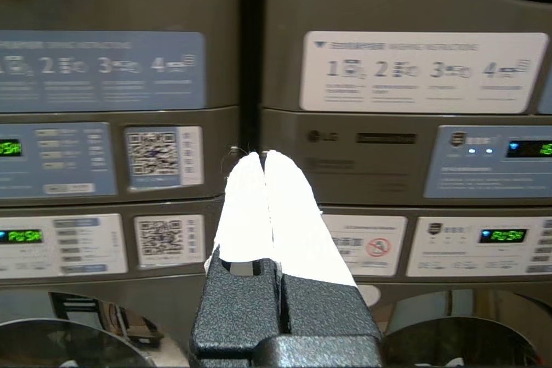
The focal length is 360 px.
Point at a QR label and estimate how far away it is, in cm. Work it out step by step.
Position in the image: (170, 233)
Endpoints: (137, 242), (203, 238)
Apparent size = sqrt((203 - 137)^2 + (242 - 238)^2) = 66 px
Real size: about 10.0 cm
Distance from the camera = focal length * real size / apparent size = 360 * 10.0 / 66 = 54.5 cm
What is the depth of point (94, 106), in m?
0.45
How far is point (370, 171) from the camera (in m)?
0.49
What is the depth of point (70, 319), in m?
0.59
